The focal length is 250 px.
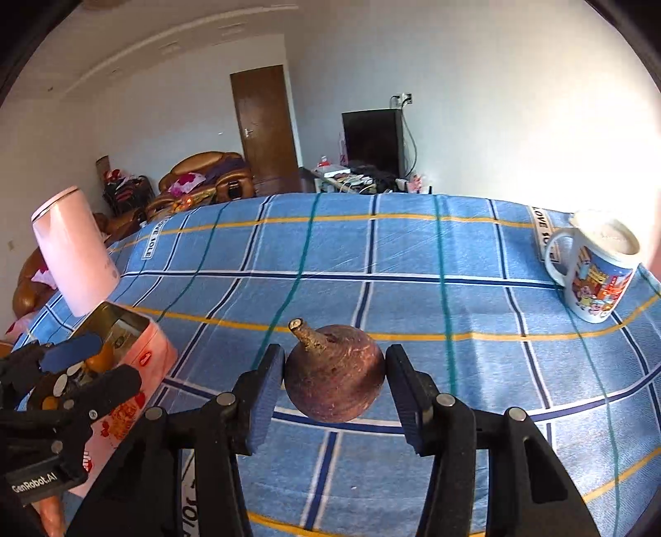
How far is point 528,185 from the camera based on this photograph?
0.770m

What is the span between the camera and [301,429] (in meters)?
0.149

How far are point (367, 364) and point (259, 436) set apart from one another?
55mm

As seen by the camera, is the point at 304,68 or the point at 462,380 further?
the point at 304,68

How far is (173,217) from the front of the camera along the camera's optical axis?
1.294 ft

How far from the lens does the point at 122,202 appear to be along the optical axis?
258.6cm

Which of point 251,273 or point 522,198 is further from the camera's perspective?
point 522,198

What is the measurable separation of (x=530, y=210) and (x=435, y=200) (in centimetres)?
13.9

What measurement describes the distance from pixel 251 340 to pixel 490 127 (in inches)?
48.87

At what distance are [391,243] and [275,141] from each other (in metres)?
4.330

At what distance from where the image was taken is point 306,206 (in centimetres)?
32.1

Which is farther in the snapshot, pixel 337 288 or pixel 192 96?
pixel 192 96

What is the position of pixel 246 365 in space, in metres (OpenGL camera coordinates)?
(-0.072, -0.068, -0.196)

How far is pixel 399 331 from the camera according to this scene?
0.206 meters

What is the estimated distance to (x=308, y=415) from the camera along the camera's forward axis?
0.344 ft

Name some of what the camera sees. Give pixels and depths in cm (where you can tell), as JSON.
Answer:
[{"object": "dark brown fruit", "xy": [334, 371], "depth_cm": 10.0}, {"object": "cartoon mug", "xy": [595, 272]}, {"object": "pink kettle", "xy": [74, 252]}]

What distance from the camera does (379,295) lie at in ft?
0.806

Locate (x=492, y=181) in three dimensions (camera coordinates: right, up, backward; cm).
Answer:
(74.5, 48.3, -95.1)
